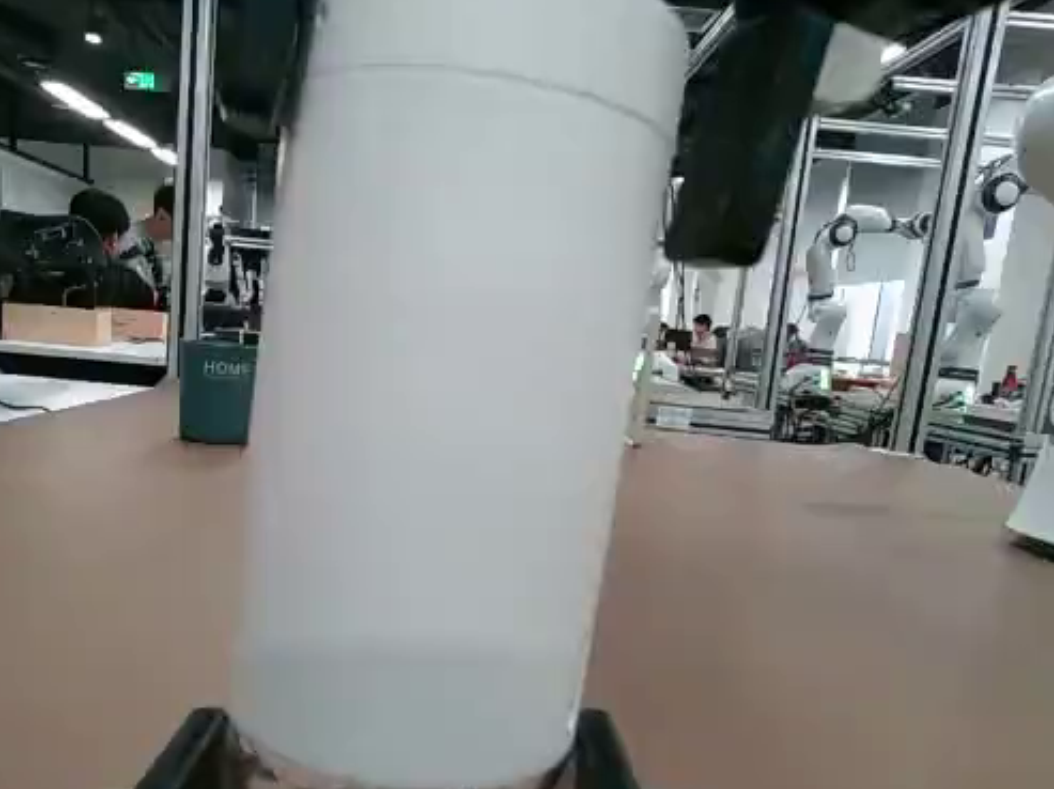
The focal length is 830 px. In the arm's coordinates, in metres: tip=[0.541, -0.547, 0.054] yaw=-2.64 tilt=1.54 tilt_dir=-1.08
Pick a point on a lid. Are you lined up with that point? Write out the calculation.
Lid: at (447, 353)
Where the gripper would land if it went straight down: below the image
Offset right in the image ≈ 0.003 m
Offset up in the image ≈ -0.032 m (as if seen from straight overhead; perspective puts the point's pixel above the landing spot)
Image right, in the arm's axes = (cos(yaw), sin(yaw)) = (cos(-2.64), sin(-2.64)) = (-0.877, -0.481)
Image up, in the arm's axes = (-sin(yaw), cos(yaw)) = (0.481, -0.877)
Move = offset right × image right + offset up × image up = 0.003 × (-0.877, -0.481) + (-0.032) × (0.481, -0.877) = (-0.018, 0.027) m
New position = tip + move = (0.541, -0.547) + (-0.018, 0.027) = (0.523, -0.520) m
Distance to move = √((-0.018)² + 0.027²) = 0.032 m
Lined up (within 0.02 m)? 0.032 ≥ 0.02, so no
